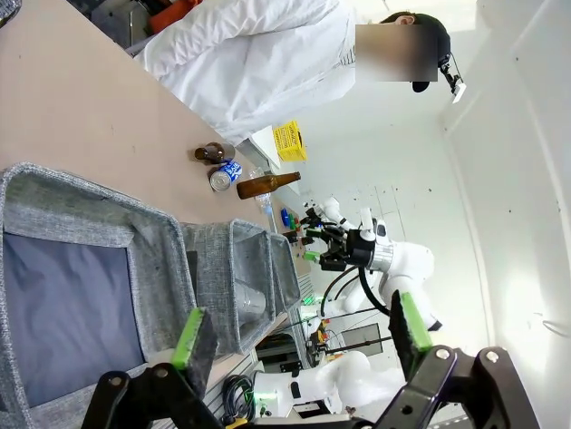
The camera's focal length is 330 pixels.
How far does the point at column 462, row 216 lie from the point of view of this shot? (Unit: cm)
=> around 362.1 cm
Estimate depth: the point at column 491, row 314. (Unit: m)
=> around 3.334 m
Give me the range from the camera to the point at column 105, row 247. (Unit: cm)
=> around 36.2 cm
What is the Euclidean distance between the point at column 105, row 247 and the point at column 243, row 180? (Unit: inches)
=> around 25.2 in
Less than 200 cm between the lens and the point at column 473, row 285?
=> no
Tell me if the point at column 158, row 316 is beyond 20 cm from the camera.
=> yes
